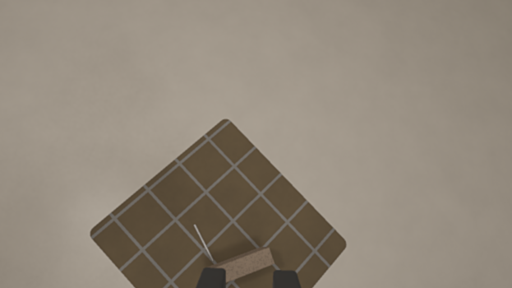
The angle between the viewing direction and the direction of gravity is 21 degrees.
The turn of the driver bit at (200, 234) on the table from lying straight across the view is 60 degrees.
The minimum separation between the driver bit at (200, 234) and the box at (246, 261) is 0.5 cm.
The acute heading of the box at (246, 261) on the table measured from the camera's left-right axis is 20 degrees.
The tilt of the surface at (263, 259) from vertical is 90 degrees.
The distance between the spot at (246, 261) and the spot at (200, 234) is 7.4 cm.
